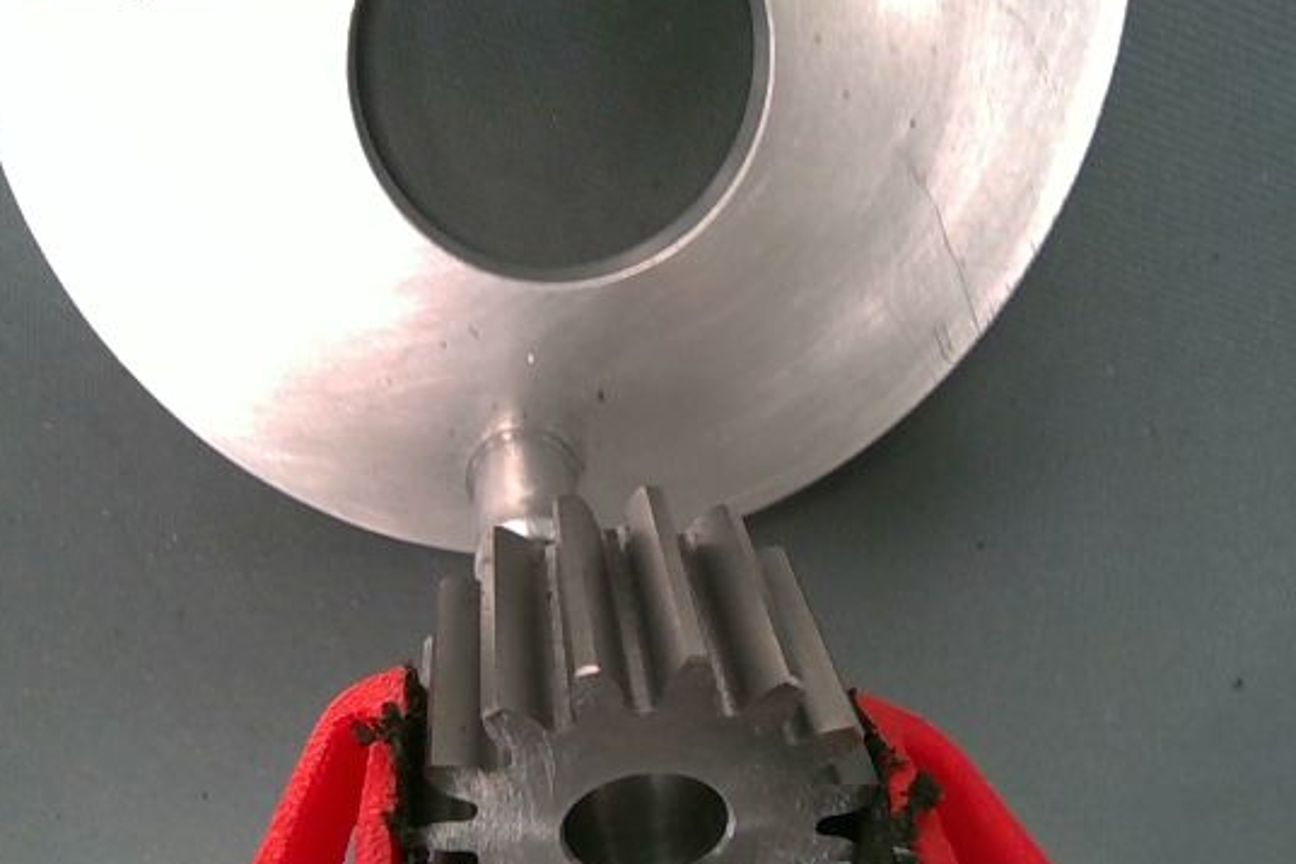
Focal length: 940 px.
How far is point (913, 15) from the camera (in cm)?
11.2
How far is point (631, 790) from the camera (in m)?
0.09
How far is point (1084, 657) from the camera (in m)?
0.17
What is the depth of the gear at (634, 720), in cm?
7.7
